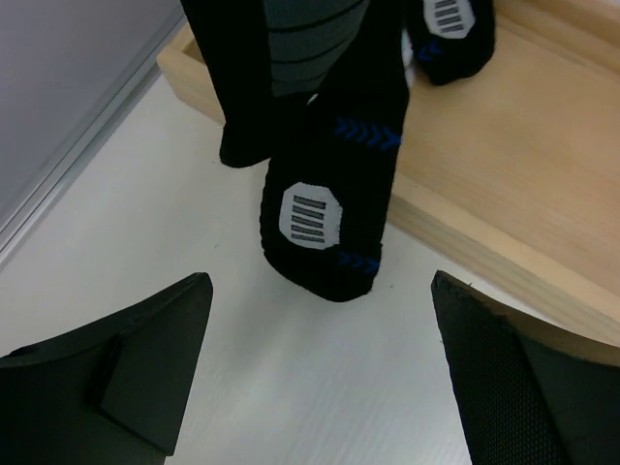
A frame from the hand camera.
What forward advance puts the fingertips level with the sock at <450, 31>? Answer: Roughly 9.5 in.
If I wanted my jaws lined up with the sock at <450, 31>, how far would I slide sideways? Answer: Right 4.2 in.
